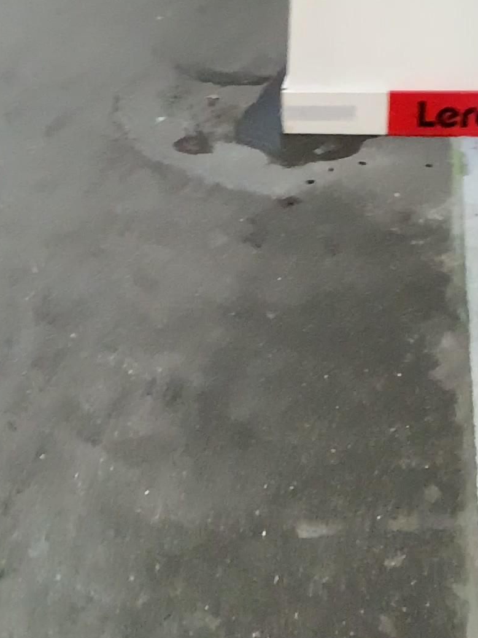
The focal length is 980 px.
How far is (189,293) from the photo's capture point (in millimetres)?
2409

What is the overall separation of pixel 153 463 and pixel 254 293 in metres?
0.61

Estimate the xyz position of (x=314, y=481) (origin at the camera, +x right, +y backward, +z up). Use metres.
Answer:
(0.14, -1.88, -0.30)

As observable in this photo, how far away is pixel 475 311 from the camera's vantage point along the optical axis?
2.31 metres

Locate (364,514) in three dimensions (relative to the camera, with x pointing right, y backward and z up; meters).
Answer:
(0.22, -1.82, -0.35)

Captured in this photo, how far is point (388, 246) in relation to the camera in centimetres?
254

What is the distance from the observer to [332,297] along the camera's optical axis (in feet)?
7.78

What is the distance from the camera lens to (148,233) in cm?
264

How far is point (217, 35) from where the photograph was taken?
3876mm

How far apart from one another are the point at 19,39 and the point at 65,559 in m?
2.76

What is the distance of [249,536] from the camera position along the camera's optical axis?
5.85 ft

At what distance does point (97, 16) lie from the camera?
13.5 feet

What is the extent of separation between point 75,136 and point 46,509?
162 cm

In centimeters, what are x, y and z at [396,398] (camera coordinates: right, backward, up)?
(33, -207, -16)

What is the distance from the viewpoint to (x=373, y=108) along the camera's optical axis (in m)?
3.04
